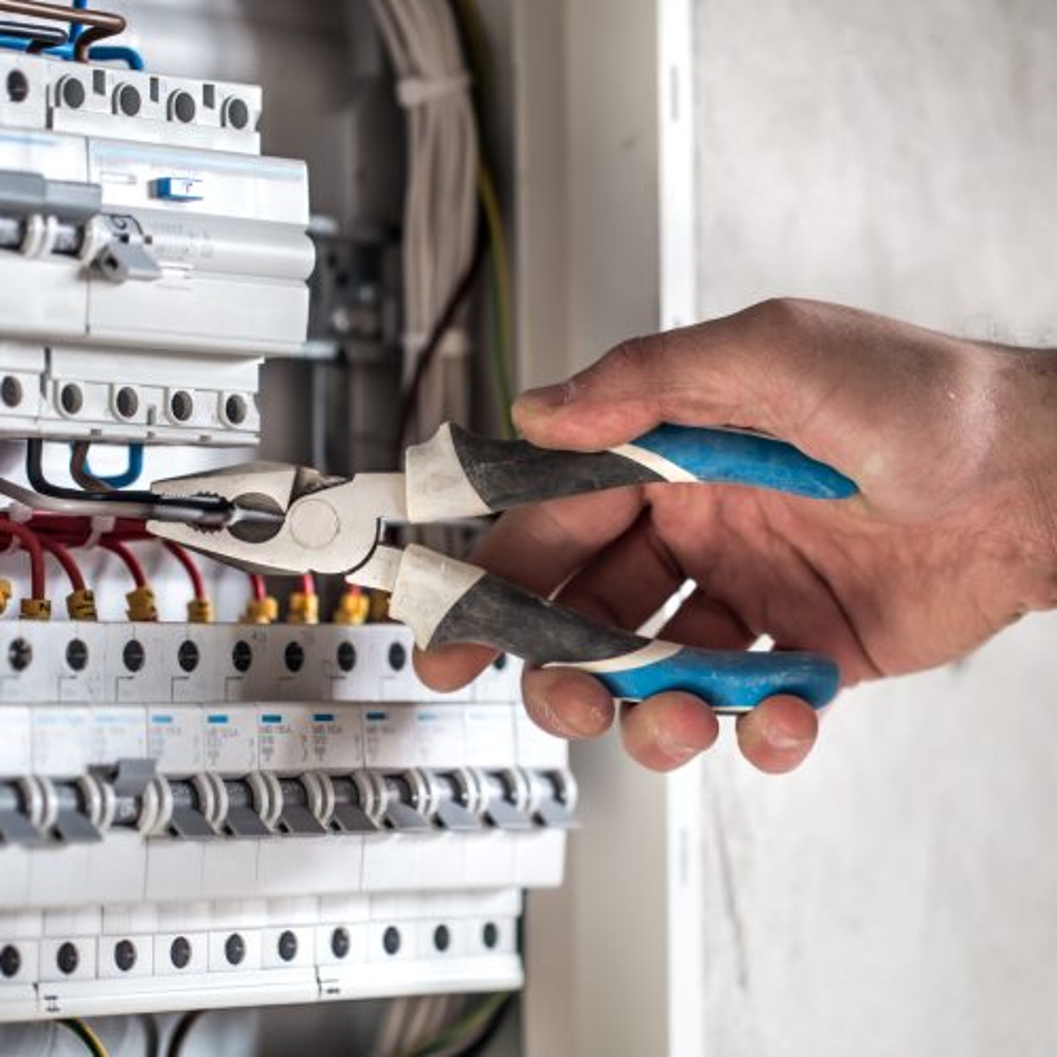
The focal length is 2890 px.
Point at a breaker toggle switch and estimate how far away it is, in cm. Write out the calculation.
Position in the image: (127, 252)
Edge pixels: (108, 216), (142, 282)
Apparent size = sqrt((142 - 108)^2 + (282 - 216)^2) = 74 px
Real size ≈ 1.9 cm
Distance from the camera = focal length * real size / apparent size = 2890 * 1.9 / 74 = 74.2 cm
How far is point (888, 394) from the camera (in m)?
0.757
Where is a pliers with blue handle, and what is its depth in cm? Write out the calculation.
Position in the image: (487, 597)
Edge pixels: (157, 489), (836, 666)
Apparent size = sqrt((836 - 157)^2 + (666 - 489)^2) = 702 px
Real size ≈ 18.6 cm
Distance from the camera = focal length * real size / apparent size = 2890 * 18.6 / 702 = 76.6 cm
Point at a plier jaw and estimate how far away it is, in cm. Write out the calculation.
Position in the image: (294, 512)
Edge pixels: (151, 523), (400, 516)
Apparent size = sqrt((400 - 151)^2 + (523 - 516)^2) = 249 px
Real size ≈ 6.6 cm
Distance from the camera = focal length * real size / apparent size = 2890 * 6.6 / 249 = 76.6 cm
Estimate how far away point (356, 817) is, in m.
0.791
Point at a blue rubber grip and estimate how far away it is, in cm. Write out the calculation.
Position in the image: (730, 677)
Edge pixels: (597, 677), (840, 677)
Apparent size = 840 - 597 = 243 px
Real size ≈ 6.6 cm
Distance from the camera = focal length * real size / apparent size = 2890 * 6.6 / 243 = 78.5 cm
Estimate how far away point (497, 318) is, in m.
0.925
